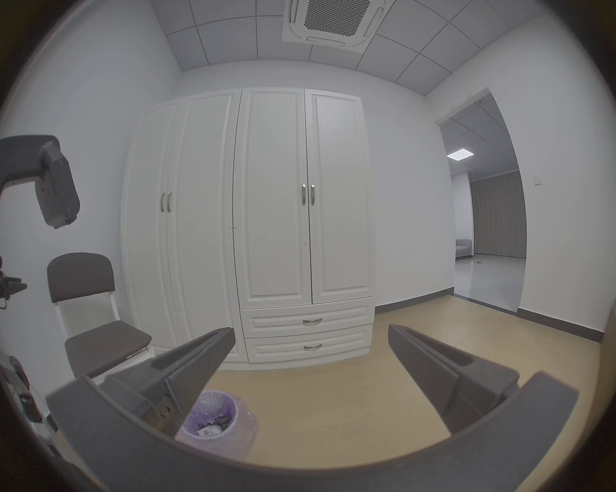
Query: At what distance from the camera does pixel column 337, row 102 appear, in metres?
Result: 0.86 metres
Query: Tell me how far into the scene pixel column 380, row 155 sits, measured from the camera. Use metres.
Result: 1.52 metres
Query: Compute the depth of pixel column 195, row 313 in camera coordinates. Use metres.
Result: 0.79 metres
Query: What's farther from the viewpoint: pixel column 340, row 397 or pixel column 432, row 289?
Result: Pixel column 432, row 289
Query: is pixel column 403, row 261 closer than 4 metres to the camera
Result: Yes
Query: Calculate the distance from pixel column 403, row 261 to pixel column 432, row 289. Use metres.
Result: 0.65 metres
